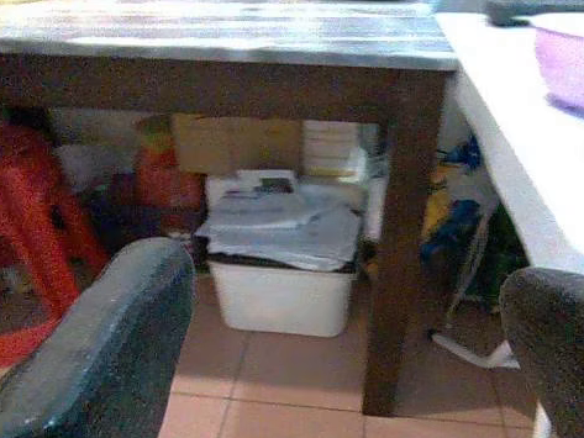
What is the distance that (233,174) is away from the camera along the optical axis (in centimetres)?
123.6

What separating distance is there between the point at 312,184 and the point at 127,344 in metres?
1.126

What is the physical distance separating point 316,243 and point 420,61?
527 millimetres

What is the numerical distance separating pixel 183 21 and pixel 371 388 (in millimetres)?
701

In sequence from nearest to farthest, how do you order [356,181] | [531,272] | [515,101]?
1. [531,272]
2. [515,101]
3. [356,181]

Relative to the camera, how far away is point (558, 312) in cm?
8.4

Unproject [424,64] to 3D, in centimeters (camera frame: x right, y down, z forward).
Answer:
(15.3, -17.8, 58.0)

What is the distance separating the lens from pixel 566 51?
1.242 ft

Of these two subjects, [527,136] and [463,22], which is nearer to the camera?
[527,136]

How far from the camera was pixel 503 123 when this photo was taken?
0.400 metres

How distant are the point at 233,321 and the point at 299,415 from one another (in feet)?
0.954

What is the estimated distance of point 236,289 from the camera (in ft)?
3.617

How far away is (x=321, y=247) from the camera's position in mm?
1028

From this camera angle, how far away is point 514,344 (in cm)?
9.8

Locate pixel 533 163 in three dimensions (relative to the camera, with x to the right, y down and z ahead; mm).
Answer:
(164, -38, 331)

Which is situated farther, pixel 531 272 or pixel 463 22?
pixel 463 22

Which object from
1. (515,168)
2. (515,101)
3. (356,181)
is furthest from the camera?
(356,181)

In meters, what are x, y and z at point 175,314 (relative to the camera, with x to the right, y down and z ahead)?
(-0.020, 0.017, 0.089)

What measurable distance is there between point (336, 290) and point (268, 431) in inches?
12.15

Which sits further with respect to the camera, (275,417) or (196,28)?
(275,417)

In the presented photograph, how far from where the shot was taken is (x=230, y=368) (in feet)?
3.555

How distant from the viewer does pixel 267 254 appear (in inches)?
40.53

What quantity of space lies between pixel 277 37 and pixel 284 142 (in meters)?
0.558
